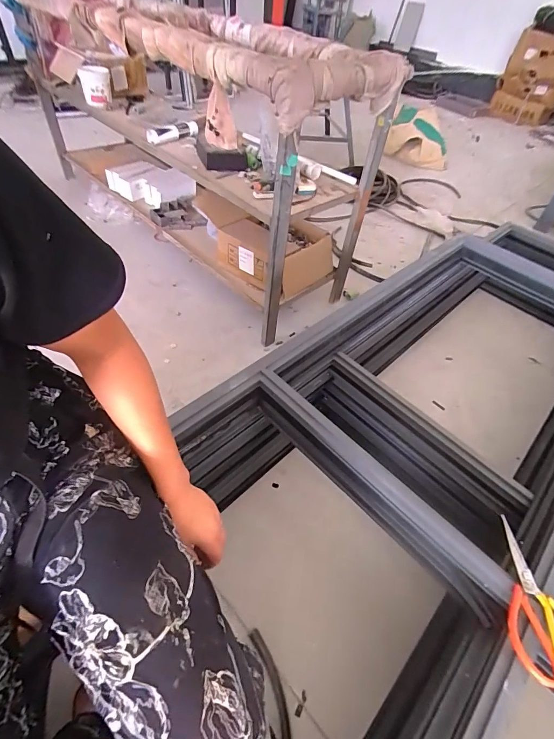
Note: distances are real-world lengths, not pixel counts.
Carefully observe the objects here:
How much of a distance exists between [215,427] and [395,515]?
0.363 m

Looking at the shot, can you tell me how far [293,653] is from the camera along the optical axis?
77.3cm

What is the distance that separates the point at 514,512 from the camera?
727mm

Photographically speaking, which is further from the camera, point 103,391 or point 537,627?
point 537,627

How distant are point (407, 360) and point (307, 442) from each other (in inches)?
34.09

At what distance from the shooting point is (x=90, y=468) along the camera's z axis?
1.359 feet

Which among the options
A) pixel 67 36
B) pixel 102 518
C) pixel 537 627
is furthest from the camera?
pixel 67 36

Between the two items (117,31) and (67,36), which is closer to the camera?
(117,31)

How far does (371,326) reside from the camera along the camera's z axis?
3.292 ft

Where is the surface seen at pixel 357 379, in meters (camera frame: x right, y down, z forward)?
(0.202, 0.024, 0.895)

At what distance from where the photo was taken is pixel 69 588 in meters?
0.355

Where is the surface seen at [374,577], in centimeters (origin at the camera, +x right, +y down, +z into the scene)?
(22.9, 48.3, 84.9)

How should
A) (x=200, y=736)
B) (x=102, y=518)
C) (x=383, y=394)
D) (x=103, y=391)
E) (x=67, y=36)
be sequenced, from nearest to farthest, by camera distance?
1. (x=200, y=736)
2. (x=102, y=518)
3. (x=103, y=391)
4. (x=383, y=394)
5. (x=67, y=36)

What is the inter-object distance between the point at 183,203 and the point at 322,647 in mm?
1801

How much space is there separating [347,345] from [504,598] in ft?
1.949

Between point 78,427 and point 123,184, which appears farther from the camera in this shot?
point 123,184

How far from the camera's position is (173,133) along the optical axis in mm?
1429

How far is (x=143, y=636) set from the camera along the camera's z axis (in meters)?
0.318

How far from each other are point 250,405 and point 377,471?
0.933 ft

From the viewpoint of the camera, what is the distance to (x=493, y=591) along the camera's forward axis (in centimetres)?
53.6

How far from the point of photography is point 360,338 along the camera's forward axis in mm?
984

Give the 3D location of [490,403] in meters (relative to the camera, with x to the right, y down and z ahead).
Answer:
(0.760, 0.121, 1.282)

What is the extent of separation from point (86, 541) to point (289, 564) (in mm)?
638
